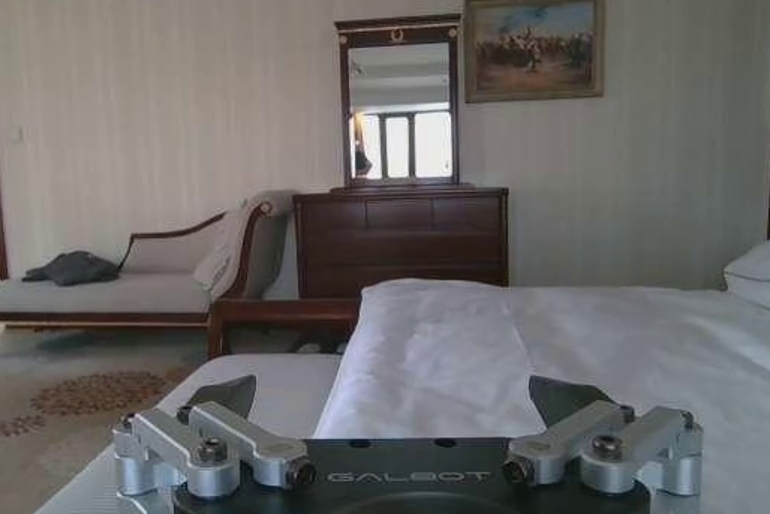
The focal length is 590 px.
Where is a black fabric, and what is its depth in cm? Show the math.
Position in the image: (75, 267)
Opposite edges: (25, 274), (113, 263)
Span in pixels = sqrt((113 - 25)**2 + (274 - 263)**2) = 89 px
Real span ~ 50.8 cm
Depth = focal length * real span / span in pixels = 590 * 50.8 / 89 = 336.8 cm
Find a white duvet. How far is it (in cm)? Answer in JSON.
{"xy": [441, 357], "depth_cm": 104.2}
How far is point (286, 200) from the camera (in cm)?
306.0
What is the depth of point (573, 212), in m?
3.40
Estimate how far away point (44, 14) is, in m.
3.57
